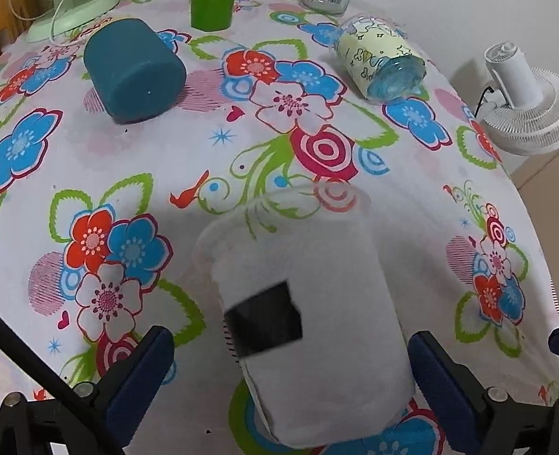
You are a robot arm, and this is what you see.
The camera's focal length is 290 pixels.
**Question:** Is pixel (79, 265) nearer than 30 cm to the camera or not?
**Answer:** Yes

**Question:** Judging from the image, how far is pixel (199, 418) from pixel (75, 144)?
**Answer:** 20.0 cm

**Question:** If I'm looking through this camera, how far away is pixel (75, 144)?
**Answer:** 17.3 cm

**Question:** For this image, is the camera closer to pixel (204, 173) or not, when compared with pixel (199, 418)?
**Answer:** No

